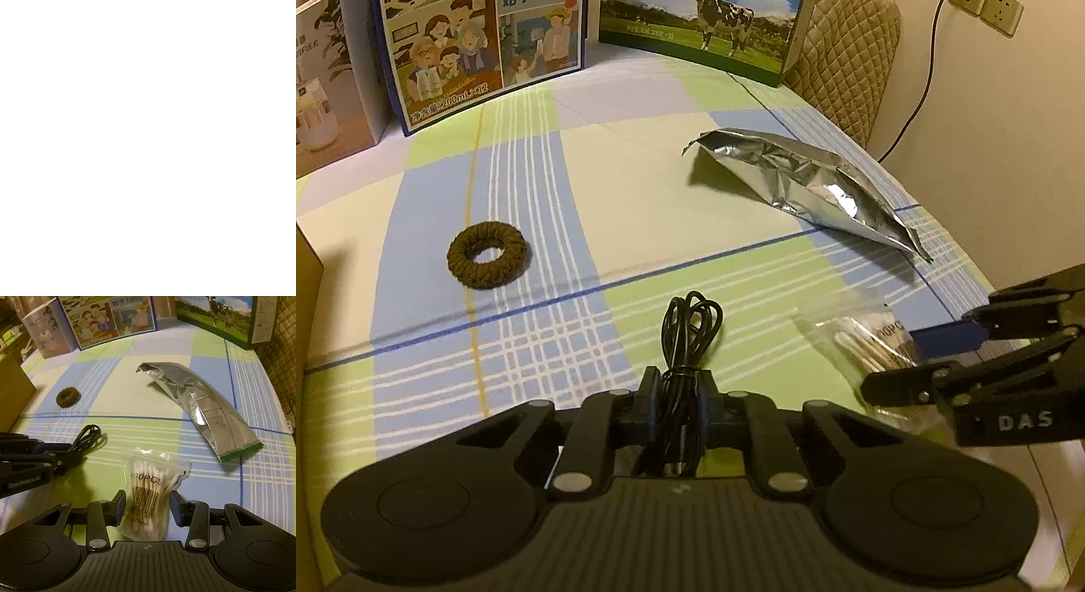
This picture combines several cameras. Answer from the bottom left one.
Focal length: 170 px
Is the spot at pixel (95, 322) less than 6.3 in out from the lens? no
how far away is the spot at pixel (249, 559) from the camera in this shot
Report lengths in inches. 1.6 in
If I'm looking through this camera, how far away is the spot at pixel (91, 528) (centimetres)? 6.4 cm
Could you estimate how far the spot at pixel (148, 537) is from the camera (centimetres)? 12.4 cm
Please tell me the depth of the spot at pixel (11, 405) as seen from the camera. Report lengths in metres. 0.281 m
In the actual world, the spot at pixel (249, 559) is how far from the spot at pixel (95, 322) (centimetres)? 49.9 cm
